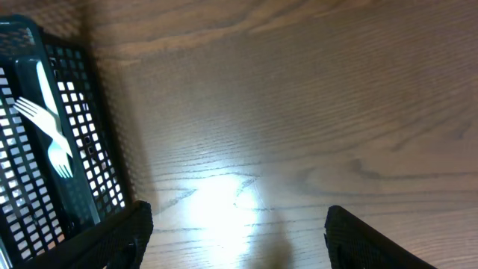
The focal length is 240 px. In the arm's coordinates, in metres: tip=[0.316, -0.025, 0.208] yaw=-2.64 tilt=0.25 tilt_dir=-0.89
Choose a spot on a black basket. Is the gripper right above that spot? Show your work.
Black basket: at (54, 206)
Where the gripper would land: (245, 129)
Gap right in the image: about -0.265 m
Gap up in the image: about -0.111 m
Image right, in the arm's axes = (cos(yaw), sin(yaw)) = (cos(-2.64), sin(-2.64)) = (-0.877, -0.481)
Image up, in the arm's axes = (-sin(yaw), cos(yaw)) = (0.481, -0.877)
Move = gap right * image right + gap up * image up = -0.265 * (-0.877, -0.481) + (-0.111) * (0.481, -0.877) = (0.179, 0.225) m
New position = tip + move = (0.316, -0.025) + (0.179, 0.225) = (0.495, 0.200) m
Length of the move = sqrt(0.179^2 + 0.225^2) = 0.288 m
Lined up (within 0.02 m)? 0.288 >= 0.02, so no
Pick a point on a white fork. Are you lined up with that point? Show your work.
White fork: at (35, 113)
Where the gripper would land: (245, 129)
Gap right in the image: about -0.269 m
Gap up in the image: about 0.020 m
Image right, in the arm's axes = (cos(yaw), sin(yaw)) = (cos(-2.64), sin(-2.64)) = (-0.877, -0.481)
Image up, in the arm's axes = (-sin(yaw), cos(yaw)) = (0.481, -0.877)
Move = gap right * image right + gap up * image up = -0.269 * (-0.877, -0.481) + 0.020 * (0.481, -0.877) = (0.246, 0.112) m
New position = tip + move = (0.316, -0.025) + (0.246, 0.112) = (0.562, 0.087) m
Length of the move = sqrt(0.246^2 + 0.112^2) = 0.270 m
Lined up (within 0.02 m)? 0.270 >= 0.02, so no
